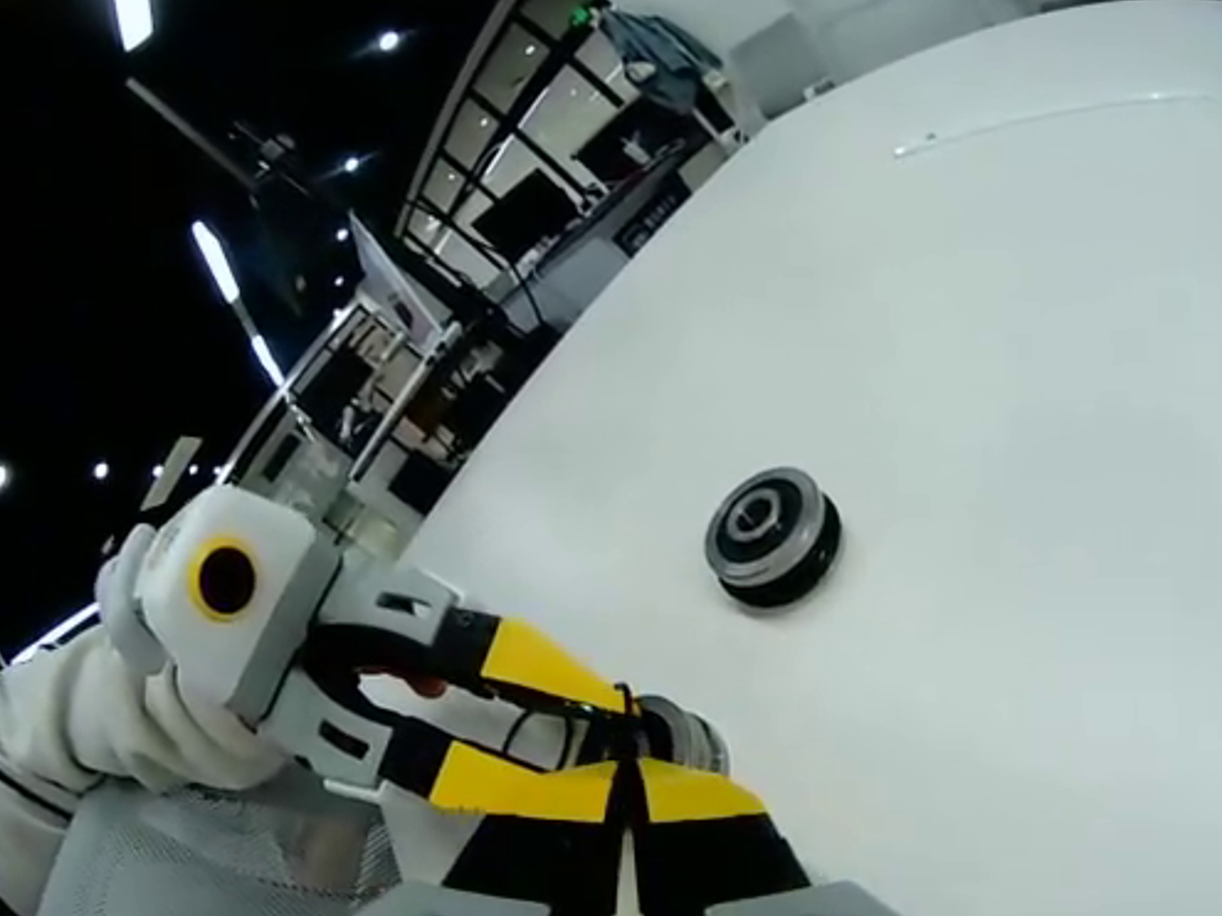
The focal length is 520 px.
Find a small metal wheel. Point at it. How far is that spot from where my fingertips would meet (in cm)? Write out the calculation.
Where the fingertips would meet: pixel (627, 755), depth ≈ 12.5 cm
Small metal wheel: pixel (773, 539), depth ≈ 14.2 cm
Ahead = object depth - fingertip depth = 14.2 - 12.5 = 1.7 cm
Right of the fingertips ≈ 4.1 cm
Down from the fingertips ≈ -5.5 cm
Total distance = √(ahead² + right² + down²) = √(1.7² + 4.1² + (-5.5)²) = 7.1 cm
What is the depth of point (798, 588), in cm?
14.2
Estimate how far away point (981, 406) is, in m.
0.13
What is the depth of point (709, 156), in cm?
194.4
